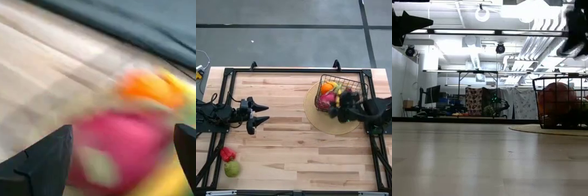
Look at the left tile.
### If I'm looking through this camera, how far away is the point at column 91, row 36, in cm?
approx. 43.6 cm

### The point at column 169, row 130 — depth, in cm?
approx. 25.9 cm

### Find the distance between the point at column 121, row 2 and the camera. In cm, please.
approx. 49.2 cm

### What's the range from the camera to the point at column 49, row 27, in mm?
approx. 453 mm

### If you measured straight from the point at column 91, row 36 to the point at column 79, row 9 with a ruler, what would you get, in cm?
approx. 9.0 cm

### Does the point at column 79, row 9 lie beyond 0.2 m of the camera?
yep

